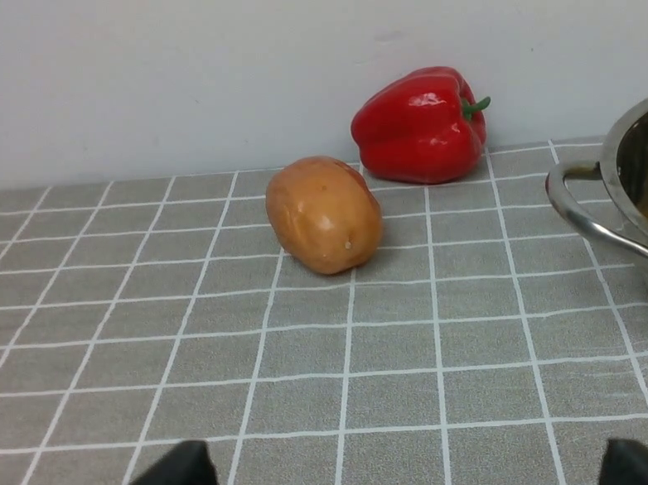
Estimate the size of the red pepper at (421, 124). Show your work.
Actual size: about 9.1 cm
Edge pixels: (354, 117), (486, 131)
Apparent size = sqrt((486 - 354)^2 + (131 - 117)^2) = 133 px
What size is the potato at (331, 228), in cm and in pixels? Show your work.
Actual size: about 7.2 cm
Edge pixels: (297, 160), (351, 267)
Apparent size = sqrt((351 - 297)^2 + (267 - 160)^2) = 120 px
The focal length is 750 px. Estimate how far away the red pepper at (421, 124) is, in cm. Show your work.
Depth = focal length * actual size / apparent size = 750 * 9.1 / 133 = 51.3 cm
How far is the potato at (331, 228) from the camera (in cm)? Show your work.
Depth = focal length * actual size / apparent size = 750 * 7.2 / 120 = 45.0 cm
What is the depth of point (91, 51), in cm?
51.7
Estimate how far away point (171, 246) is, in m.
0.49
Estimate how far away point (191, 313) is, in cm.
42.4
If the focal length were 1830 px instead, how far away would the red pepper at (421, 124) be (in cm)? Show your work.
Depth = focal length * actual size / apparent size = 1830 * 9.1 / 133 = 125.2 cm
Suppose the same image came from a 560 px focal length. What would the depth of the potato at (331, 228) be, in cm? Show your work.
Depth = focal length * actual size / apparent size = 560 * 7.2 / 120 = 33.6 cm
